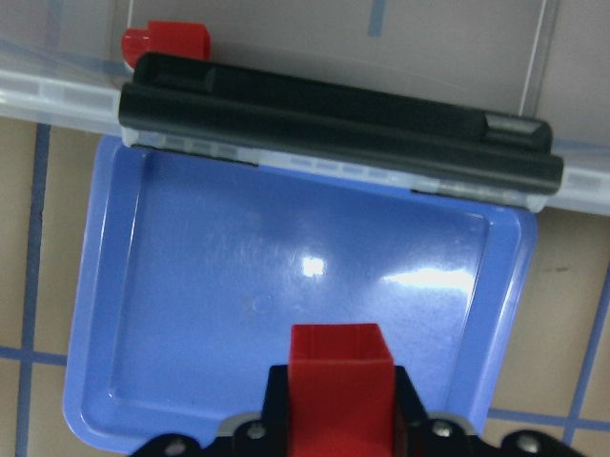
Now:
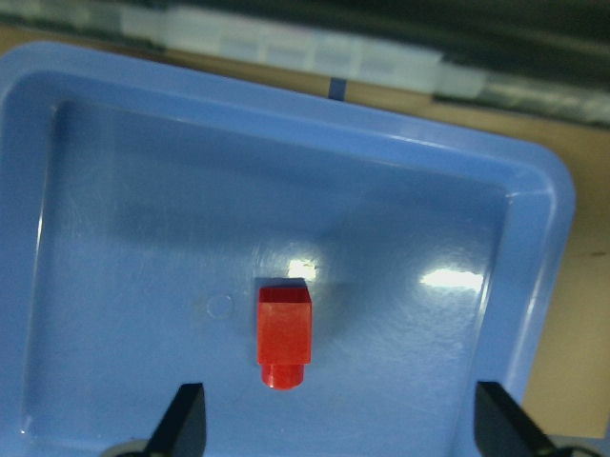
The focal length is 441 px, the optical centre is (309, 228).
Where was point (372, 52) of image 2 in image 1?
[375, 172]
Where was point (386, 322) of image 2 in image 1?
[390, 319]
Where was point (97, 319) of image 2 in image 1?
[170, 312]
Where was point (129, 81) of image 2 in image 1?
hidden
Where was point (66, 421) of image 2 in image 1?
[144, 388]
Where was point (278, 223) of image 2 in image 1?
[308, 241]
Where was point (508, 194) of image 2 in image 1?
[488, 223]
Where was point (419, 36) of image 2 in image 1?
[401, 166]
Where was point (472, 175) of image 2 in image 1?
[459, 207]
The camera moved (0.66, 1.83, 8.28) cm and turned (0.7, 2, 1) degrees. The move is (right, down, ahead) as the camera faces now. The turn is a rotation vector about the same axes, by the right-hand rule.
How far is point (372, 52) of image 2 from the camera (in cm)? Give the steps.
Match in image 1: (375, 172)
Lens distortion: small
With the camera's turn undone = (375, 172) rotated by (-0.7, -2, -1) degrees = (358, 177)
Shift in y = 177 - 52 = 125 px
Pixels from centre = 177 - 228 = -51 px
Depth = (focal length × move down - pixels from centre × move ahead) / shift = (441 × 1.83 - (-51) × 8.28) / 125 = (807.03 - (-422.28)) / 125 = 1229.31 / 125 = 9.8 cm
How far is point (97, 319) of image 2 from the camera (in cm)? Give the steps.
Match in image 1: (170, 312)
Lens distortion: small
With the camera's turn undone = (170, 312) rotated by (-0.7, -2, -1) degrees = (154, 321)
Shift in x = 154 - 97 = 57 px
Pixels from centre = 154 - 309 = -155 px
Depth = (focal length × move right - pixels from centre × move ahead) / shift = (441 × 0.66 - (-155) × 8.28) / 57 = (291.06 - (-1283.4)) / 57 = 1574.46 / 57 = 27.6 cm
